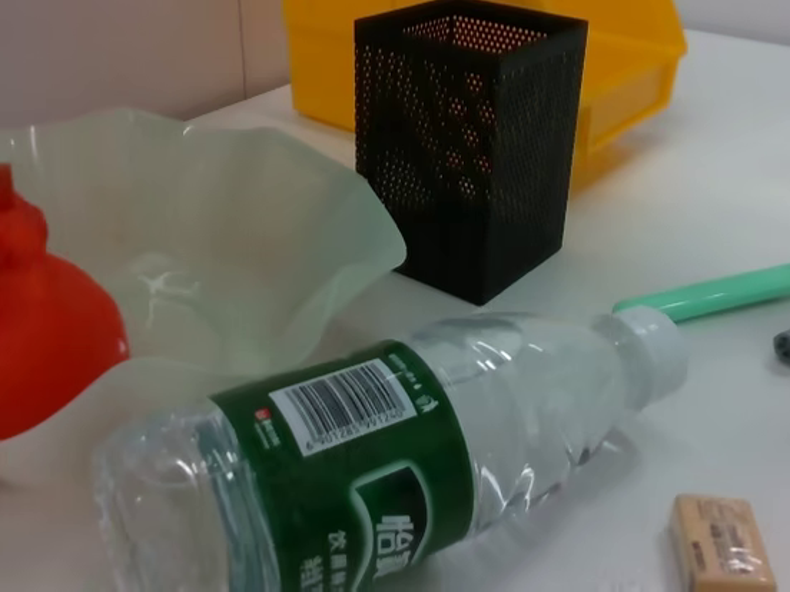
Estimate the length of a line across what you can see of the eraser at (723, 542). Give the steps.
True size ≈ 2.4 cm
Endpoints: (673, 542), (763, 542)
Apparent size = 763 - 673 = 90 px
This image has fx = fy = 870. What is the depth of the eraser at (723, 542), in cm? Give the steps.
Depth = focal length * true size / apparent size = 870 * 2.4 / 90 = 23.2 cm
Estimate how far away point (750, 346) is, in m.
0.352
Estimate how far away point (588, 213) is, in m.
0.457
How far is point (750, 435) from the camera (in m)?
0.304
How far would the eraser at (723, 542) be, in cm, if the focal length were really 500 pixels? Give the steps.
Depth = focal length * true size / apparent size = 500 * 2.4 / 90 = 13.3 cm
